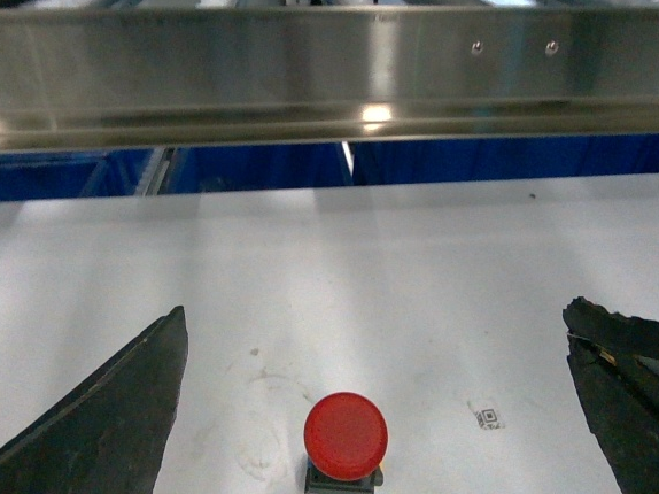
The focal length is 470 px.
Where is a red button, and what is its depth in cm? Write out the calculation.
Position in the image: (346, 437)
Endpoints: (304, 436), (387, 436)
Apparent size = 387 - 304 = 83 px
Actual size ≈ 3.6 cm
Distance = focal length * actual size / apparent size = 470 * 3.6 / 83 = 20.4 cm
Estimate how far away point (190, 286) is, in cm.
35.4
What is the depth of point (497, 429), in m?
0.284
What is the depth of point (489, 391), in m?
0.301
